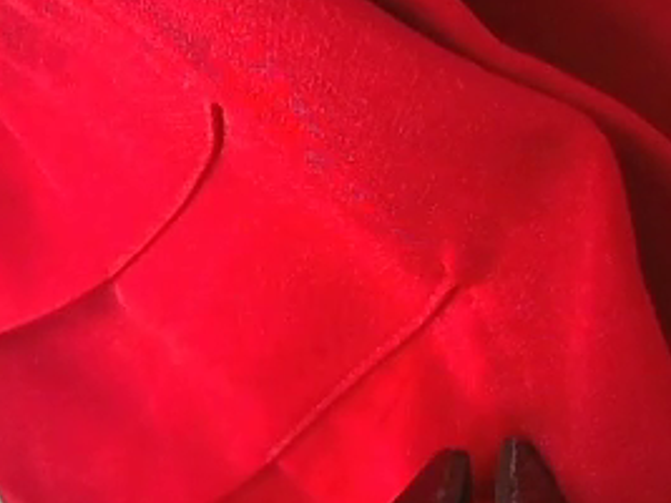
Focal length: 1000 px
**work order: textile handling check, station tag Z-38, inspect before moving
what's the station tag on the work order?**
the station tag is Z-38.

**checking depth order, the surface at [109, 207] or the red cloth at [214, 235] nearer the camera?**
The red cloth at [214, 235]

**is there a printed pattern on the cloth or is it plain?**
plain, no printed pattern

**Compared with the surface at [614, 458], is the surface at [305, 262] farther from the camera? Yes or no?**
Yes

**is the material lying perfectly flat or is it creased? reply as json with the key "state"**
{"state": "creased"}

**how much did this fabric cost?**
can't tell from the photo

